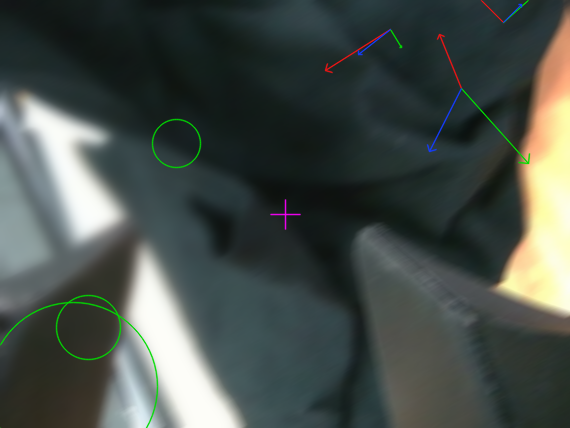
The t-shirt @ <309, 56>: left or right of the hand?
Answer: Compared with the jaws, the t-shirt @ <309, 56> is off to the right.
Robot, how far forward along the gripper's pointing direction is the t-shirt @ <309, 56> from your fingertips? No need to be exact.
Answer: The approach depth from the fingertips to the t-shirt @ <309, 56> is about 10 cm.
